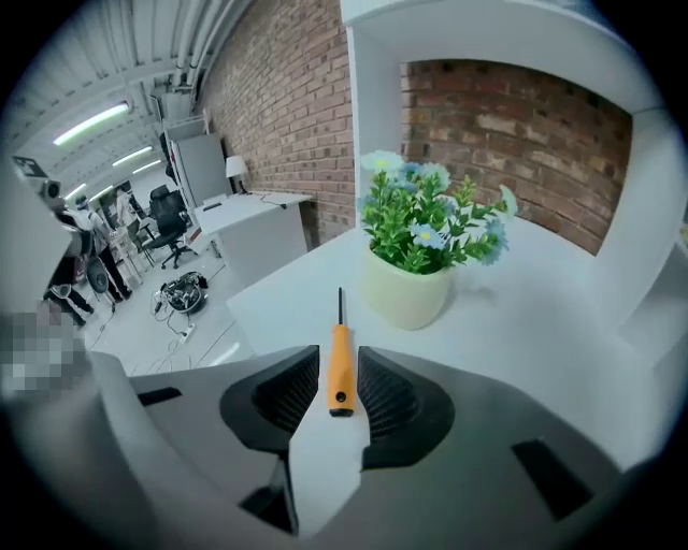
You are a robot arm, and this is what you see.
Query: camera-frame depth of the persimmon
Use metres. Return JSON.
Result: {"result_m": null}
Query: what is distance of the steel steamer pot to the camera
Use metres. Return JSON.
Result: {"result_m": null}
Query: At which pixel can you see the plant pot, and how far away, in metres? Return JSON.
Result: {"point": [414, 289], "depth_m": 0.160}
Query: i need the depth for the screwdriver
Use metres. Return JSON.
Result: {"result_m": 0.139}
